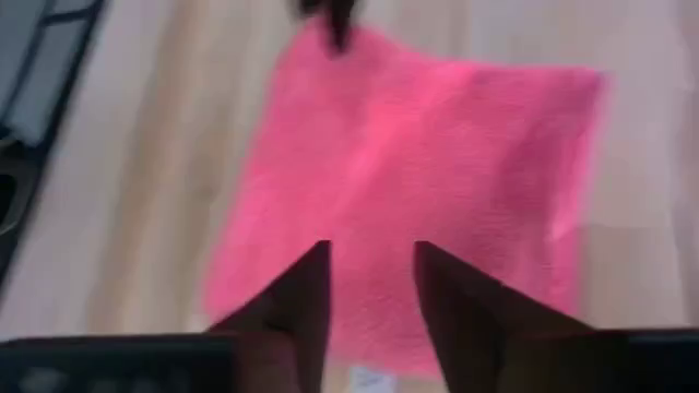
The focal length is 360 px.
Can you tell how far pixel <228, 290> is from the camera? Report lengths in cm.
Roughly 18.6 centimeters.
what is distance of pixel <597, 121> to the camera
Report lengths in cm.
About 15.7 centimeters from the camera.
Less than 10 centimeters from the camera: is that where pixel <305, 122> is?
no
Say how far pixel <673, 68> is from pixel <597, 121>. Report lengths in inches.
My estimate is 1.6 inches.
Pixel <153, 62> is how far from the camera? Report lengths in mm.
About 248 millimeters.
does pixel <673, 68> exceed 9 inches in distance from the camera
no
